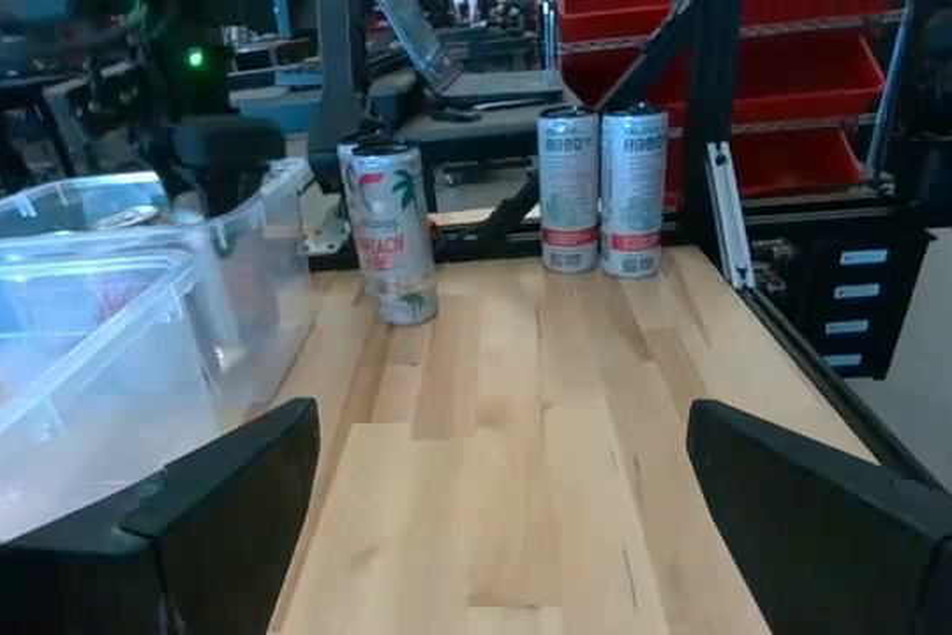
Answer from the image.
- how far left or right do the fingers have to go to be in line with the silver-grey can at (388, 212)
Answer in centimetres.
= 6.6 to the left
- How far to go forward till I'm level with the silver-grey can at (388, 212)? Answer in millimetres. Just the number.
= 379
